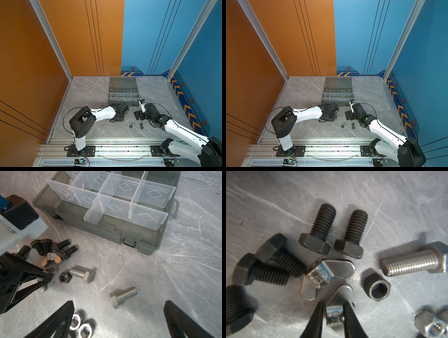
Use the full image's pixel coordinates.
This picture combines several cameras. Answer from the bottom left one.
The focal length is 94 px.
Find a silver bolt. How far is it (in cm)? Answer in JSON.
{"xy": [123, 296], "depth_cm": 17.1}
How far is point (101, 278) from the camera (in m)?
0.20
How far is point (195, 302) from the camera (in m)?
0.17
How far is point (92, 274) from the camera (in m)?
0.19
